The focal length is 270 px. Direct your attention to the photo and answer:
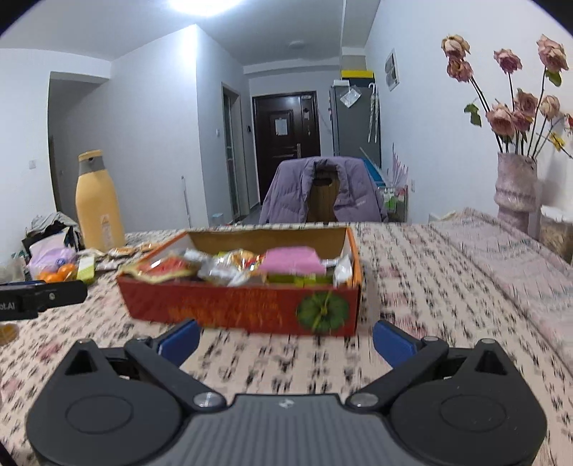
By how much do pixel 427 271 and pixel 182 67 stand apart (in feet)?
10.337

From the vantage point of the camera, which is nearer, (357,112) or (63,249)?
(63,249)

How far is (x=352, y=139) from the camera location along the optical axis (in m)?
2.807

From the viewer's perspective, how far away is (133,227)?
301.1 cm

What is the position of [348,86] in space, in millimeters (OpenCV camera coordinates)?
(707, -1988, 2544)

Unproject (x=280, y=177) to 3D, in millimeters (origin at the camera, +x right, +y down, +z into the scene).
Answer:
(-36, -403, 1285)

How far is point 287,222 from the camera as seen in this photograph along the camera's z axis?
4.209ft

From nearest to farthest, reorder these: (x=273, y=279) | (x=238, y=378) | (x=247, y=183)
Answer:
1. (x=238, y=378)
2. (x=273, y=279)
3. (x=247, y=183)

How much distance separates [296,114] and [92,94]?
343.8 cm

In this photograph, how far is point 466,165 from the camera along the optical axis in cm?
93.5

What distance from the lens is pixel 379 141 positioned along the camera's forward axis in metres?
2.748

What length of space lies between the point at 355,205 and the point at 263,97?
411.3 cm

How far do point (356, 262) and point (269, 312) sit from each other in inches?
4.66

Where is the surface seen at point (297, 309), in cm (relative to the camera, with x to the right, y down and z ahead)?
(1.0, 5.4, 28.4)

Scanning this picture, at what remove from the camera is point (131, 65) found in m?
2.220

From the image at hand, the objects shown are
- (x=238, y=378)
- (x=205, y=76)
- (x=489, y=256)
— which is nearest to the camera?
(x=238, y=378)

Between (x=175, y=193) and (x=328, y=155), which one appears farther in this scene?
(x=328, y=155)

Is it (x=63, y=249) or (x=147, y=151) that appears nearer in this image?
(x=63, y=249)

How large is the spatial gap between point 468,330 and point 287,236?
0.342m

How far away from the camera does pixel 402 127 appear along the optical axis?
72.75 inches

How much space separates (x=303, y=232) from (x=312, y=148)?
14.719ft

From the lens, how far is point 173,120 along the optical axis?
2481 mm

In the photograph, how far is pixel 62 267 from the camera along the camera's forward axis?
45.0cm
